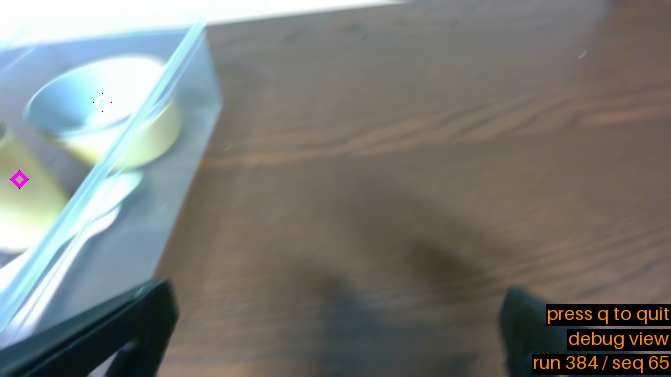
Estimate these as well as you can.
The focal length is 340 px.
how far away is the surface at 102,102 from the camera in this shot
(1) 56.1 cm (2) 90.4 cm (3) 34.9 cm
3
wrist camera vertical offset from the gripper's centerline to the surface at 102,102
Up 0.6 cm
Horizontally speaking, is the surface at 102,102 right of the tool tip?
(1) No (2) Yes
1
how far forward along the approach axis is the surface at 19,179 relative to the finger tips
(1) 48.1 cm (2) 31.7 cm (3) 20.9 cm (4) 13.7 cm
4
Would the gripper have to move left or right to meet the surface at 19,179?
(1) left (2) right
1
